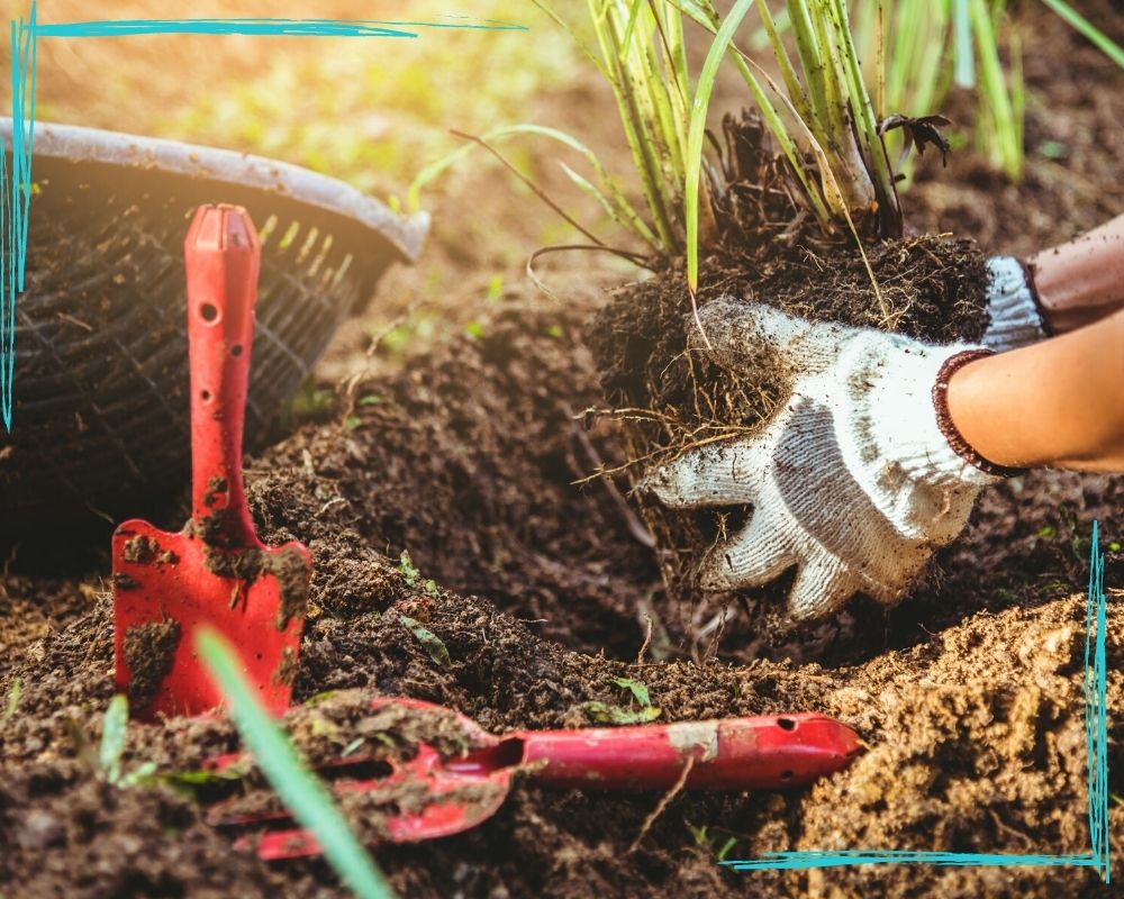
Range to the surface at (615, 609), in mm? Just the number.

694

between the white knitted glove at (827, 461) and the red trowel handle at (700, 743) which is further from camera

white knitted glove

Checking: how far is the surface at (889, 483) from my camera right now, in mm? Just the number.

544

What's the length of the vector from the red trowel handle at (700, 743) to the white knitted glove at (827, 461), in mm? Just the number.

135

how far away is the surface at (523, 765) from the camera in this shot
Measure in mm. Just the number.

465

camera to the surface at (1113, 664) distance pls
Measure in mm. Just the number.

512

